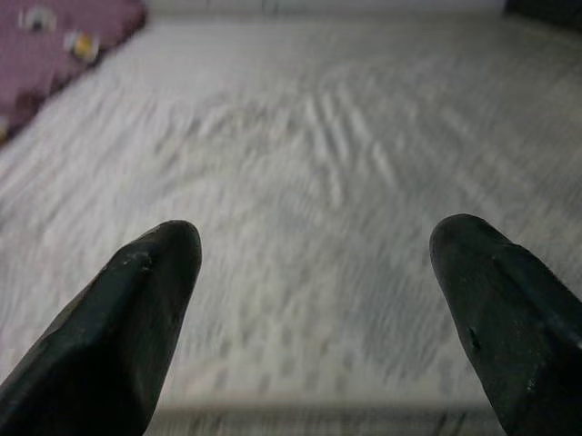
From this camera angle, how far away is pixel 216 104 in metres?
0.587

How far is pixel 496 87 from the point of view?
2.136ft

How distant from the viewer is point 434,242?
104mm

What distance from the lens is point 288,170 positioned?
419 mm

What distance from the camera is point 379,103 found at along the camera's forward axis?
23.16 inches

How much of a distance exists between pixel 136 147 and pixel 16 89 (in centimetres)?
27.3

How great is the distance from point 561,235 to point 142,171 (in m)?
0.430

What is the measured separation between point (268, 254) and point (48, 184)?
0.903 ft

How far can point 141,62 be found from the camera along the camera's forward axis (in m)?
0.781

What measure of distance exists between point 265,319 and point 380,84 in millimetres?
539

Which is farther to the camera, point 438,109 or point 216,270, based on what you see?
point 438,109

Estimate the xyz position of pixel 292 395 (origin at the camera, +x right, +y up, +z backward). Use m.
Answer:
(0.000, -0.103, -0.215)

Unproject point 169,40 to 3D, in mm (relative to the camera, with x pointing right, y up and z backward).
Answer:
(-314, 461, -936)

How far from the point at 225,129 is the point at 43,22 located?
77.9 cm

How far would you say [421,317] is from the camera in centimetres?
25.5

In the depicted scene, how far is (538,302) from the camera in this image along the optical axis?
61 mm

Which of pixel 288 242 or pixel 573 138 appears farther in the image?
pixel 573 138

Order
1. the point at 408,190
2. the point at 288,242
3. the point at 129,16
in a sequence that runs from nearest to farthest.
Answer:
the point at 288,242 → the point at 408,190 → the point at 129,16

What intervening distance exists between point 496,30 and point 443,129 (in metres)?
0.744

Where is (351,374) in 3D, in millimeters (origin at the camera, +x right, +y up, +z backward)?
(36, -95, -224)

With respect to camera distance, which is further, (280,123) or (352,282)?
(280,123)

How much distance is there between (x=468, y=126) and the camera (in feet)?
1.683

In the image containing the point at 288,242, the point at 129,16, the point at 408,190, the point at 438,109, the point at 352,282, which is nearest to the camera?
the point at 352,282
